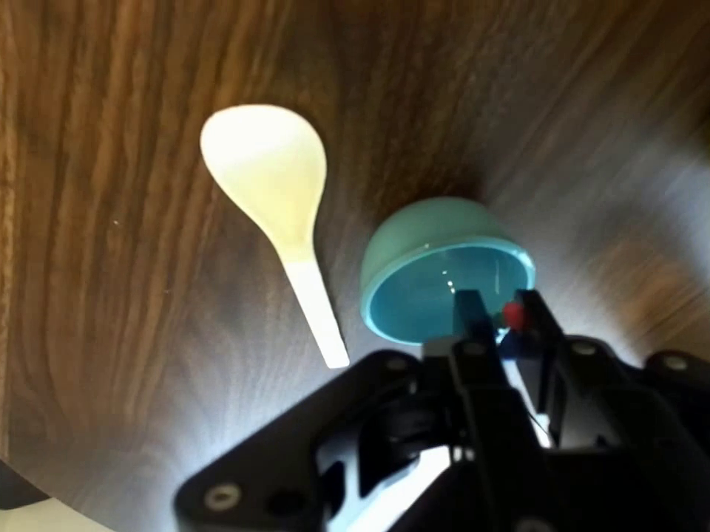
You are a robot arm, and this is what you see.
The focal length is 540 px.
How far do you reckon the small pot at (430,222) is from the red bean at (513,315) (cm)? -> 3.9
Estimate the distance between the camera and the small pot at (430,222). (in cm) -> 17.2
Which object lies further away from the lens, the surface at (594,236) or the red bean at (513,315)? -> surface at (594,236)
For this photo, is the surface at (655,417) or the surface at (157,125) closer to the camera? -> surface at (655,417)
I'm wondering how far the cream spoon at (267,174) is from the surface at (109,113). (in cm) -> 5.0
